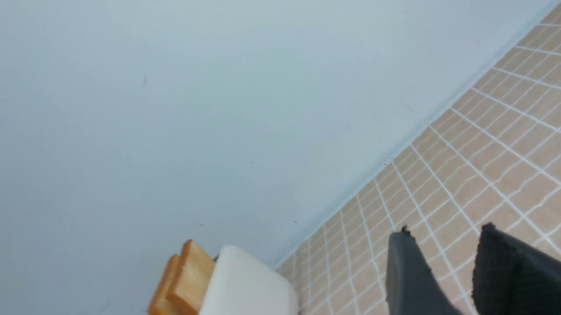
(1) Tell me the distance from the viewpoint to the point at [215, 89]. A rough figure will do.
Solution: 74 centimetres
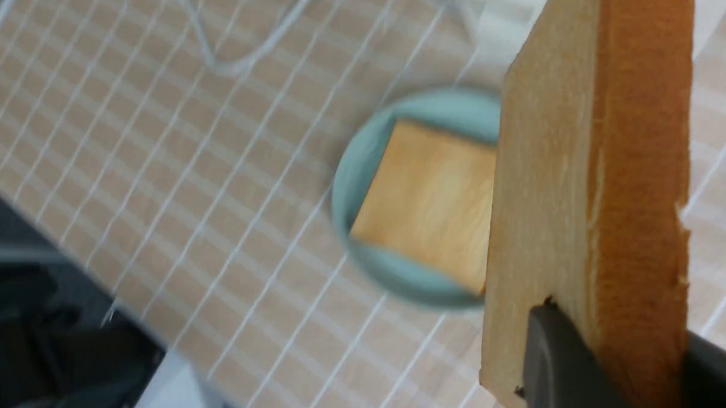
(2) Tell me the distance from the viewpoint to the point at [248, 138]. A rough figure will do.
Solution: 55 centimetres
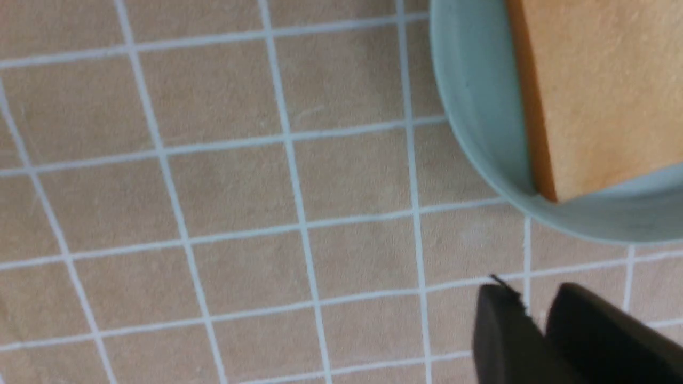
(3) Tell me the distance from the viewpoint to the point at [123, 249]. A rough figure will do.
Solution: 20 centimetres
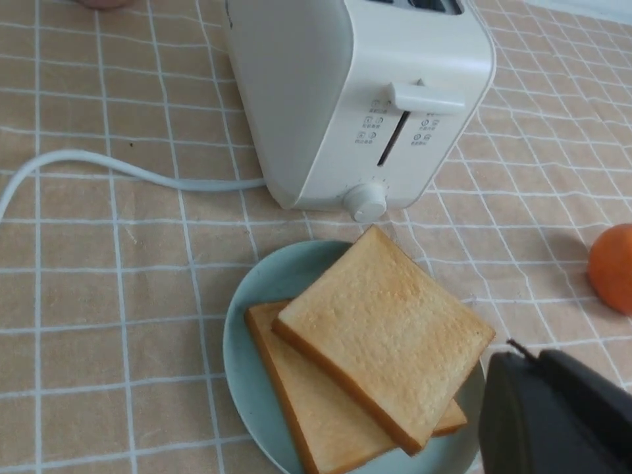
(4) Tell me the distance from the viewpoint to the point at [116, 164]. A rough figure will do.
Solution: 42 centimetres
